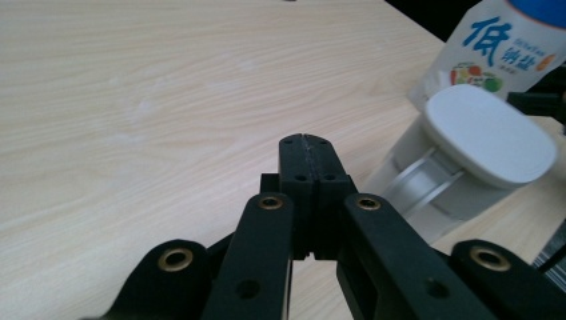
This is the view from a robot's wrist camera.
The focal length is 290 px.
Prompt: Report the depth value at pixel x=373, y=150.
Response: About 0.316 meters.

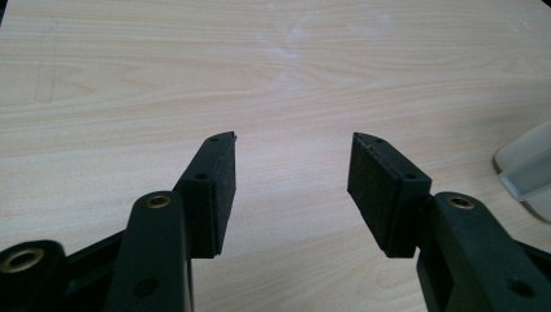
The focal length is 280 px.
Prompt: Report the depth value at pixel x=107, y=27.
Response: About 0.227 meters.

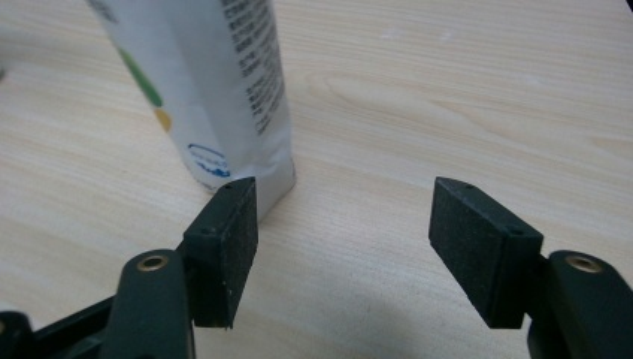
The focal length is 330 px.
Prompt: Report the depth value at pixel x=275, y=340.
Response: About 0.118 meters.

